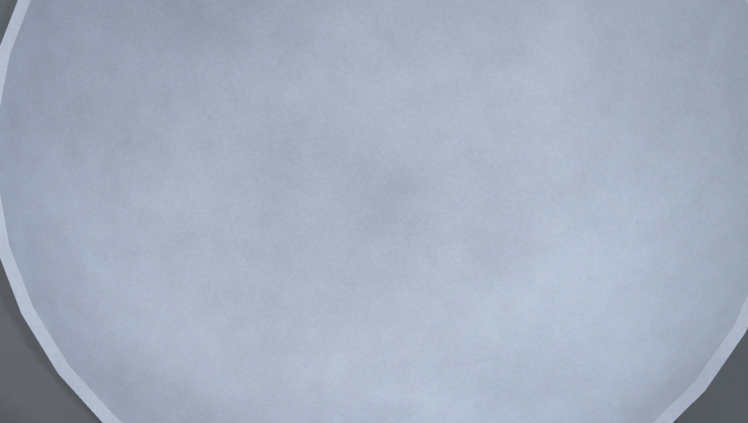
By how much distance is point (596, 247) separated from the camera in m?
0.432

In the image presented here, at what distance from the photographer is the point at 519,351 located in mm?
425

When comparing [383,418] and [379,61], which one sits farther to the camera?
[379,61]

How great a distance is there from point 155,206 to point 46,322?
6.1cm

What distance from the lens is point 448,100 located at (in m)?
0.449

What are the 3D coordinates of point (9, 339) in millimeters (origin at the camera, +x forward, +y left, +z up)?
(435, 96, -34)

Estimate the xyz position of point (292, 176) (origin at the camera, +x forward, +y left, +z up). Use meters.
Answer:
(0.443, 0.022, 0.009)

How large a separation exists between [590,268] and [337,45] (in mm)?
92

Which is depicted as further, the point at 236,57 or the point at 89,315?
the point at 236,57

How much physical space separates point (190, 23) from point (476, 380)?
0.398 ft

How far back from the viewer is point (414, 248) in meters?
0.437

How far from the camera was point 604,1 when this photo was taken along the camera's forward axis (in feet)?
1.435

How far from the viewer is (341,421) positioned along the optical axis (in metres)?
0.415

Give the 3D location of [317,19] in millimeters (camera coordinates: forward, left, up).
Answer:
(454, 16, 52)

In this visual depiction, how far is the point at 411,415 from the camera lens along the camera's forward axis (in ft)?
1.366

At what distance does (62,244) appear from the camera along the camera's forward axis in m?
0.408

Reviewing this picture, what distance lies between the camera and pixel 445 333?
43.0cm

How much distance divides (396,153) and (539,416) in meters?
0.083

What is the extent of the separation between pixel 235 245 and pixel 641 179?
0.108 m

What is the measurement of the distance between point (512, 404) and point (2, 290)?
5.43 inches
